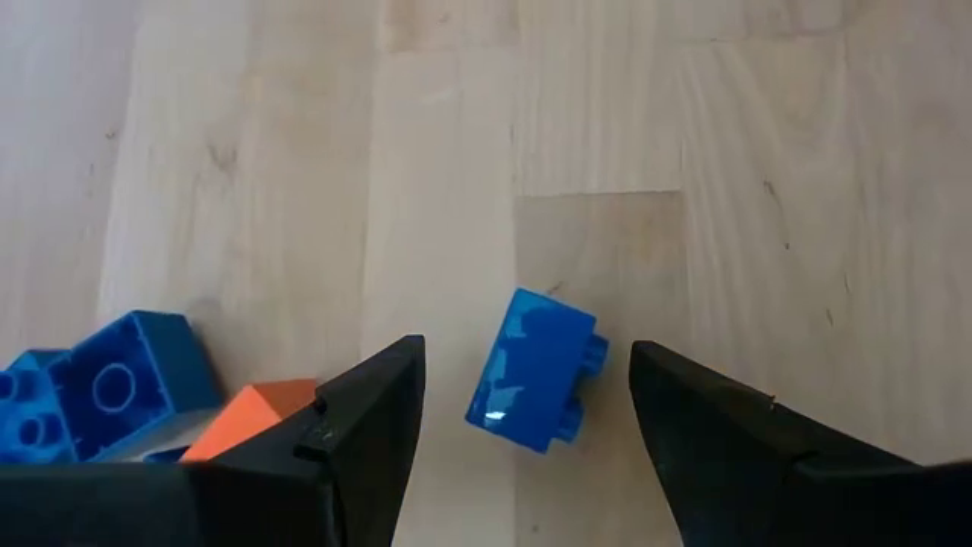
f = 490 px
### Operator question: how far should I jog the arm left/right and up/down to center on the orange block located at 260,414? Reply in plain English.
The alignment correction needed for the orange block located at 260,414 in the end effector's frame is 0.064 m left and 0.014 m down.

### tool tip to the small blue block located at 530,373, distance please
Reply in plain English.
The small blue block located at 530,373 sits 0.005 m from the gripper's fingertips.

